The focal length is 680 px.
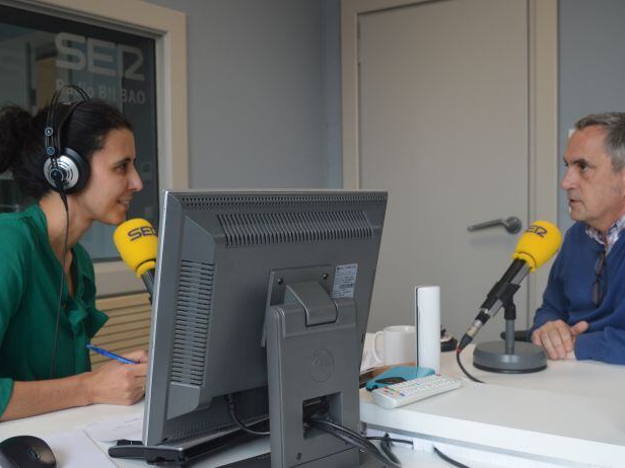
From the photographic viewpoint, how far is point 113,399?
1.35 metres

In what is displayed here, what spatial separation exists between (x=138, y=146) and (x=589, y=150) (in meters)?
1.86

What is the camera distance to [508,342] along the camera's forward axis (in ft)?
5.09

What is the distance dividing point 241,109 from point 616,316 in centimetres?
209

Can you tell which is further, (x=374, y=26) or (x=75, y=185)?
(x=374, y=26)

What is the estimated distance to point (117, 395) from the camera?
4.41ft

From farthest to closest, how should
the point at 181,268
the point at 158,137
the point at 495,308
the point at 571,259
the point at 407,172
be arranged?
1. the point at 407,172
2. the point at 158,137
3. the point at 571,259
4. the point at 495,308
5. the point at 181,268

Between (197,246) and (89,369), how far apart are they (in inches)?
37.2

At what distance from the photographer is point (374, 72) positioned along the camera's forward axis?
11.9ft

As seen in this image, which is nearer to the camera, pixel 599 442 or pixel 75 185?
pixel 599 442

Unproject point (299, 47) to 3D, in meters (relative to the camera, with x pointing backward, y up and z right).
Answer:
(-3.63, 1.00, -0.07)

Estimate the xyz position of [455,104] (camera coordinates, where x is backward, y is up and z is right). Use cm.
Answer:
(-338, 65, 72)

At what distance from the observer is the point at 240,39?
329 cm

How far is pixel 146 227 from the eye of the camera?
1246 millimetres

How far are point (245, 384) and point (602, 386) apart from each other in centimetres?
84

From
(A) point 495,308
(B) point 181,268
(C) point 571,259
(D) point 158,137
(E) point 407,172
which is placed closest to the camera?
(B) point 181,268

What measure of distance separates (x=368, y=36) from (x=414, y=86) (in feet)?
1.30

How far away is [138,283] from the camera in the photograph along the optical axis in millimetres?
2815

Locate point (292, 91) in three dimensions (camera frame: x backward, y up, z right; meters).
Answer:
(-3.60, 0.76, -0.10)

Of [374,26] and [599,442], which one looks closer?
[599,442]

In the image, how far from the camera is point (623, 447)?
926 millimetres

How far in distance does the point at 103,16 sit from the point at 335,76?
146cm

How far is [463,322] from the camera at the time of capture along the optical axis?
337cm
